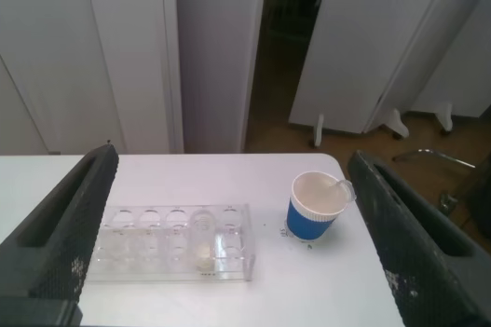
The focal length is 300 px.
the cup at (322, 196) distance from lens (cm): 42
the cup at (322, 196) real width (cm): 10
